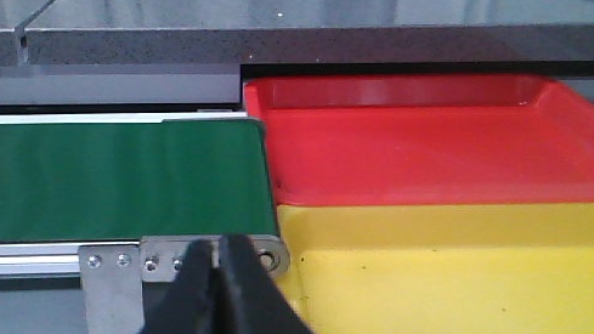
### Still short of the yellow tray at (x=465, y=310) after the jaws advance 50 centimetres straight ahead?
nope

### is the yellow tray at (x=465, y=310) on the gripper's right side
yep

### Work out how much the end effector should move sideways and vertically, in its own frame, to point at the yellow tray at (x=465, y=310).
right 14.8 centimetres, down 16.6 centimetres

